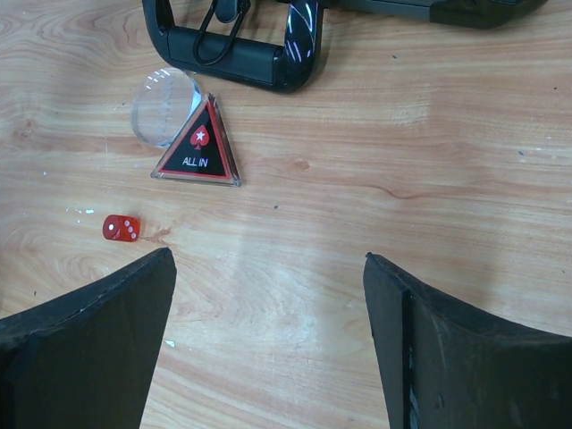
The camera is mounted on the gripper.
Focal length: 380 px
Operator: Find the distance between the spot at pixel column 359, row 113 and the camera. (Unit: m) A rough figure will do.
Robot: 0.22 m.
Operator: Can you measure the spot at pixel column 37, row 243 to the spot at pixel column 42, row 71 (m)? A rough figure will do.
Robot: 0.16 m.
Operator: How far back from the lens is the case handle at pixel column 229, row 53 (m)? A rough figure will do.
Robot: 0.23 m.
